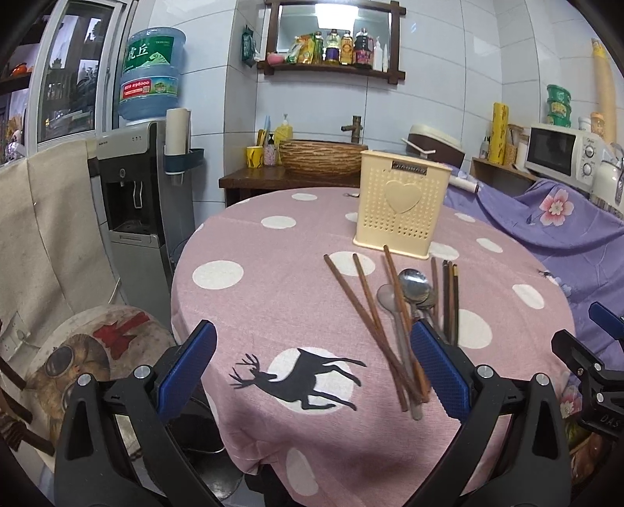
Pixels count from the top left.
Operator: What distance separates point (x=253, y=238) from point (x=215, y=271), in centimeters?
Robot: 11.4 cm
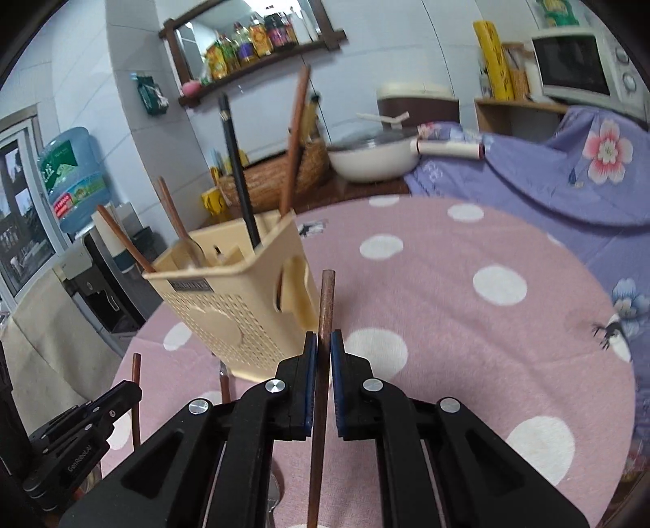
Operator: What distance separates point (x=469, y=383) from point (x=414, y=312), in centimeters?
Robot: 10.6 cm
